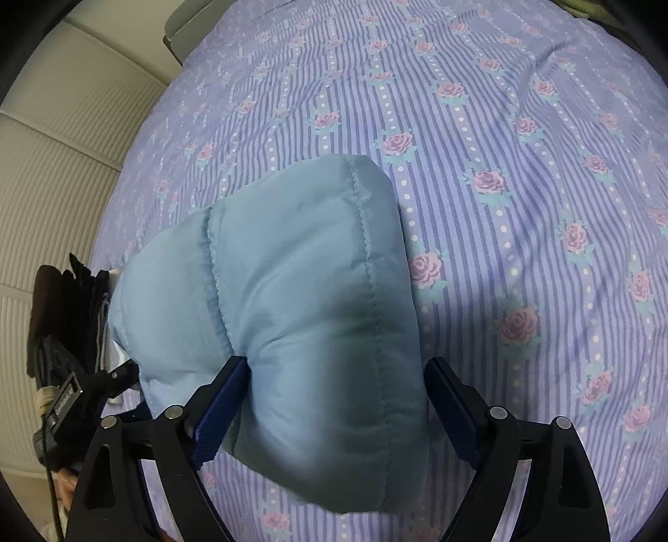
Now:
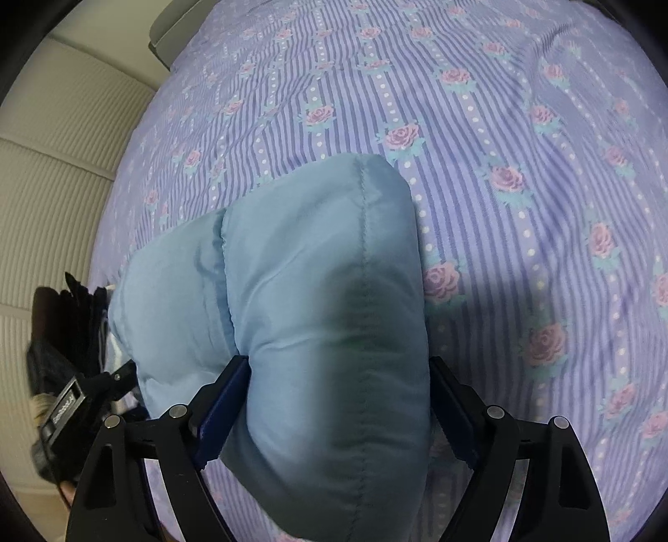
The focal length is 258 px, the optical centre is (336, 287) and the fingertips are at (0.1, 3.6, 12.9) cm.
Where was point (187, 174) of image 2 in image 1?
[199, 166]
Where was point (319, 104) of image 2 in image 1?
[327, 110]
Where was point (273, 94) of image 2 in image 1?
[285, 97]
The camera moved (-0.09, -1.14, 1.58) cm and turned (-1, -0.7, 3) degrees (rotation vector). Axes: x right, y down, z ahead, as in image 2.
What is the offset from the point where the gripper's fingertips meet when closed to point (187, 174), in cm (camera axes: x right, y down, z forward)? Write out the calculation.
Match in image 1: (199, 166)
Lens distortion: too large to triangulate
Depth by eye ≈ 20.8 cm
Right of the camera ≈ -15.0 cm
Down from the camera ≈ -11.4 cm
From the fingertips = (right, down, depth) − fingertips = (-15.0, -11.4, 20.8) − (0.1, 3.6, 12.9) = (-15.1, -15.0, 7.9) cm
If I closed now, would that point be between the fingertips? no
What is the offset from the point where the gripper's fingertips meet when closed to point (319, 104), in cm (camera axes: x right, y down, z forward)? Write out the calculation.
Match in image 1: (327, 110)
Lens distortion: too large to triangulate
Depth by eye ≈ 14.4 cm
Right of the camera ≈ -1.2 cm
Down from the camera ≈ -12.6 cm
From the fingertips = (right, down, depth) − fingertips = (-1.2, -12.6, 14.4) − (0.1, 3.6, 12.9) = (-1.3, -16.2, 1.5) cm
If I closed now, would that point be between the fingertips? no
